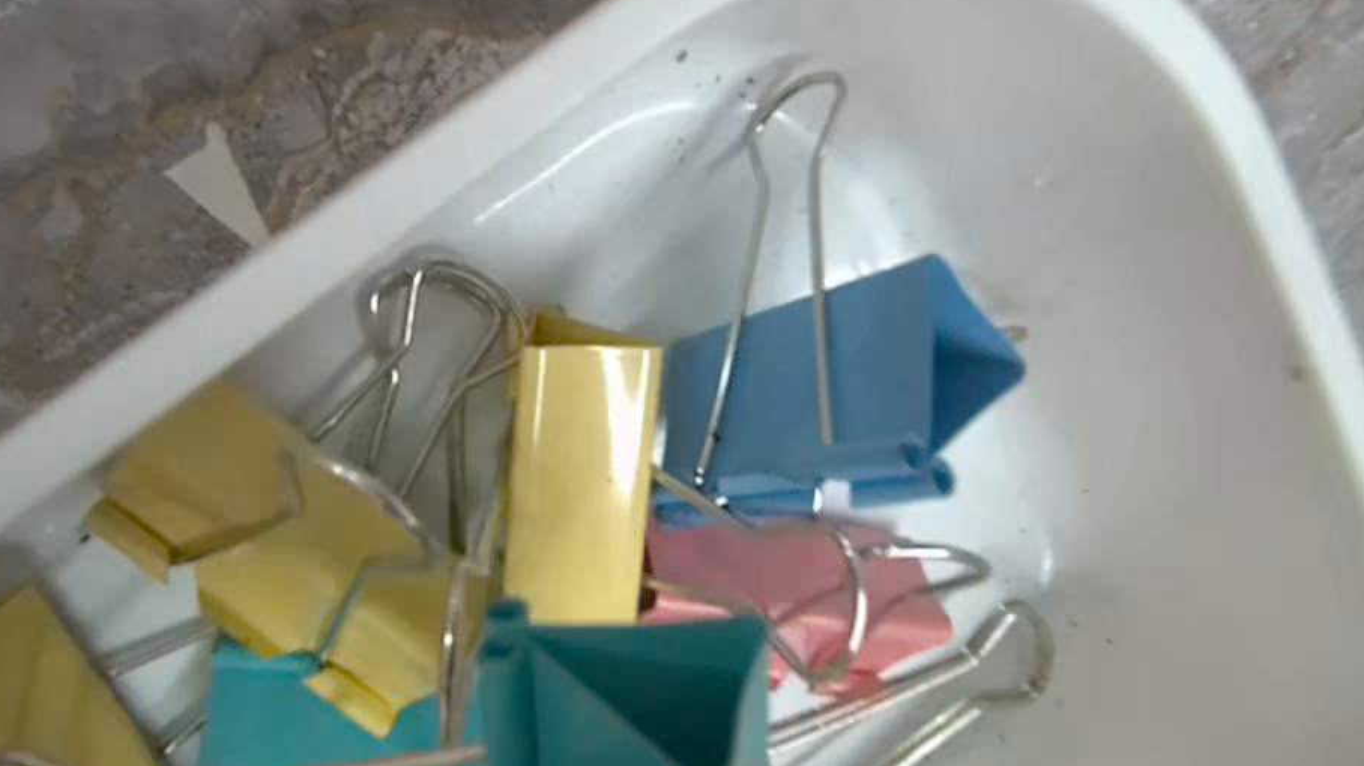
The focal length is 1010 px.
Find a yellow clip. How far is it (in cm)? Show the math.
Location: (582, 469)
Endpoints: (510, 465), (651, 474)
Size in the image = √((651 − 510)² + (474 − 465)²) = 141 px
True size ≈ 1.9 cm
Depth = focal length × true size / size in the image = 1010 × 1.9 / 141 = 13.6 cm
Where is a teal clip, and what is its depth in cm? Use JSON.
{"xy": [271, 726], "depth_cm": 14.6}
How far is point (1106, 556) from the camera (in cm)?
17.5
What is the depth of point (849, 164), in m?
0.162
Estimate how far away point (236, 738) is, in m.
0.147
